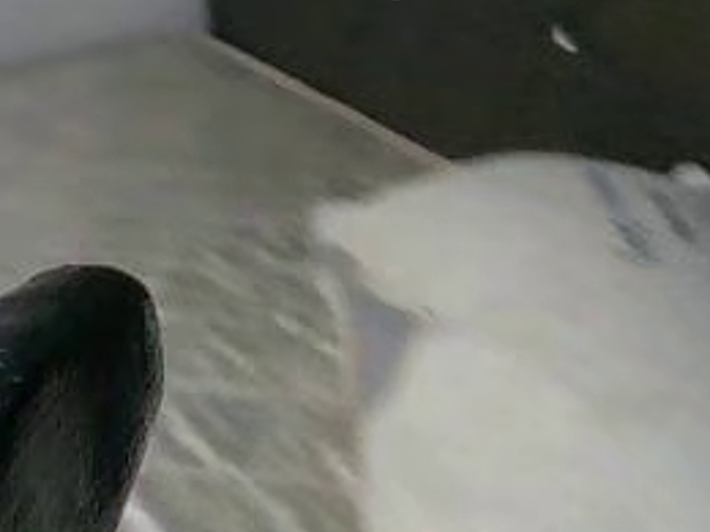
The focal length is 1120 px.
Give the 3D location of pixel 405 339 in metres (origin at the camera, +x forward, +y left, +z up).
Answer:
(0.669, -0.031, -0.044)

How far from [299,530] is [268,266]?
33.4cm

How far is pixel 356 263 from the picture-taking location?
0.787 m

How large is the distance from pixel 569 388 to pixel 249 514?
0.814ft

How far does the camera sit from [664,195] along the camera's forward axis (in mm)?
771

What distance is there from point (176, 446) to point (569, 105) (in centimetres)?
48.6

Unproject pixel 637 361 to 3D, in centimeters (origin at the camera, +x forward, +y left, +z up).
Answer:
(58.4, -15.0, -5.1)

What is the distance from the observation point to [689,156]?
3.039ft

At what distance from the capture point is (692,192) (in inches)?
31.64

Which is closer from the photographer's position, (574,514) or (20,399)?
(20,399)

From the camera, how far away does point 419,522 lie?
550mm

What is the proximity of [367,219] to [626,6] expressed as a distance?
0.308 metres

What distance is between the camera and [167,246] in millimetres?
1022

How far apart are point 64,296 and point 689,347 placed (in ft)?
1.780

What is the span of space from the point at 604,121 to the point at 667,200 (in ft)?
0.809

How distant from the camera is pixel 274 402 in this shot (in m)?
0.825

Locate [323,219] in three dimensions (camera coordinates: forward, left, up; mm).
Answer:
(881, 24, 36)

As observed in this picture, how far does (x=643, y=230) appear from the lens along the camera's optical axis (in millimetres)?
710

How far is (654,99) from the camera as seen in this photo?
940mm
